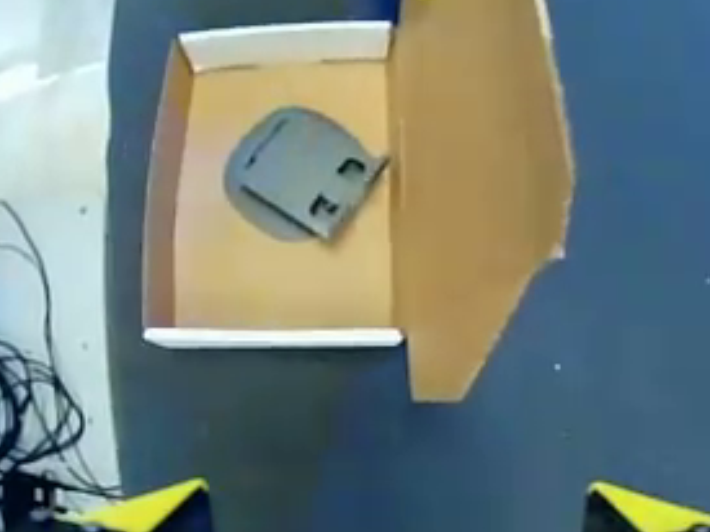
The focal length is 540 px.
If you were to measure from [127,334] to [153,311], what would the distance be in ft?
0.126

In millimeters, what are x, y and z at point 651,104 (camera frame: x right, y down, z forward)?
(234, -132, 372)

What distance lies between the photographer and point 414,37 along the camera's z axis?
0.290m

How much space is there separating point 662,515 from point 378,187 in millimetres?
281

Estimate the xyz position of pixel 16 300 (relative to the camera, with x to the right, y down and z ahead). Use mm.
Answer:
(-706, 65, 968)

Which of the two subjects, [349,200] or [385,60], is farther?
[385,60]

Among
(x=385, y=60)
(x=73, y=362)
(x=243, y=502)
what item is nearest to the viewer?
(x=243, y=502)

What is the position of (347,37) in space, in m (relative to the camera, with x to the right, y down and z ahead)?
(-0.007, -0.151, 0.335)

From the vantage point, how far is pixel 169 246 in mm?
322

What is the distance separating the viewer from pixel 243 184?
32.6 cm

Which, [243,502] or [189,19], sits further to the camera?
[189,19]

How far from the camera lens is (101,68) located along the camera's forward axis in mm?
1211

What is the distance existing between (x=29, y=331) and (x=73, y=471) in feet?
0.956

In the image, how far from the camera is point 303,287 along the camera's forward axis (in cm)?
32.5

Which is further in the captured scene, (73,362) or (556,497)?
(73,362)

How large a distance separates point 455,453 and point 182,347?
178 mm

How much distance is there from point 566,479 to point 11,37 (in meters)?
1.674

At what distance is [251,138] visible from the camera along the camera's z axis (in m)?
0.335

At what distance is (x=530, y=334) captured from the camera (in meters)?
0.326

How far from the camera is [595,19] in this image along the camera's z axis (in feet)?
1.275

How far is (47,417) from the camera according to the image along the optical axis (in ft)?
2.991

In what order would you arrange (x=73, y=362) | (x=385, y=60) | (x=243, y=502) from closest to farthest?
(x=243, y=502) < (x=385, y=60) < (x=73, y=362)

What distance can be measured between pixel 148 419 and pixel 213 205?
0.460 ft
